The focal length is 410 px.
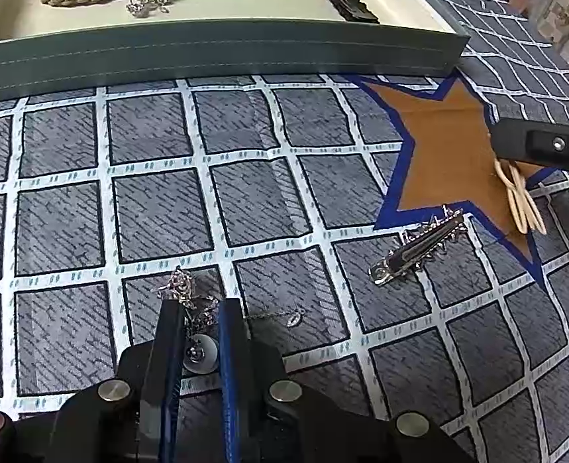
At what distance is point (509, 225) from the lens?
0.193 metres

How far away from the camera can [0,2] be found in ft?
0.588

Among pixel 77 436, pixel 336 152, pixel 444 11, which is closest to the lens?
pixel 77 436

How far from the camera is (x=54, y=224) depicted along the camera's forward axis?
13.5 cm

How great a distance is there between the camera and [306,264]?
153 millimetres

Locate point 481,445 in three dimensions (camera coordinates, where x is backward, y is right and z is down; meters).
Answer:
(-0.133, 0.082, 0.083)

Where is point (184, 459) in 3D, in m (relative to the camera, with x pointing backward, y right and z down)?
(-0.109, -0.027, 0.070)

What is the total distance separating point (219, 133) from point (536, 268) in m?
0.174

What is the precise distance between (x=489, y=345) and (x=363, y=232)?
7.5cm

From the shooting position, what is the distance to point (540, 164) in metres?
0.160

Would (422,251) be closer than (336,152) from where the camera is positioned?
Yes

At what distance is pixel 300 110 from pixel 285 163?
3.4 cm

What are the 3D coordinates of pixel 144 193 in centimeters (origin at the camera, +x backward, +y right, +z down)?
(-15.1, -5.4, -1.5)

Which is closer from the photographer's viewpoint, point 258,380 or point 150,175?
point 258,380

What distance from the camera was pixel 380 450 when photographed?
2.84 inches

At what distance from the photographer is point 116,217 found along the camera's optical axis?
143 millimetres

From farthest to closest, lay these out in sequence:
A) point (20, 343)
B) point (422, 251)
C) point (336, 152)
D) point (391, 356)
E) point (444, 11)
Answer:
point (444, 11) > point (336, 152) > point (422, 251) > point (391, 356) > point (20, 343)

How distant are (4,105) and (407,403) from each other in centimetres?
21.5

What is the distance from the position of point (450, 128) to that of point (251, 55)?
120 mm

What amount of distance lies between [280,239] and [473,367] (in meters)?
0.096

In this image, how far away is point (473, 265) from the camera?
0.572 feet

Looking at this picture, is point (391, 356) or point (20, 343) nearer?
point (20, 343)

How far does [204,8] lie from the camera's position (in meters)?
0.222
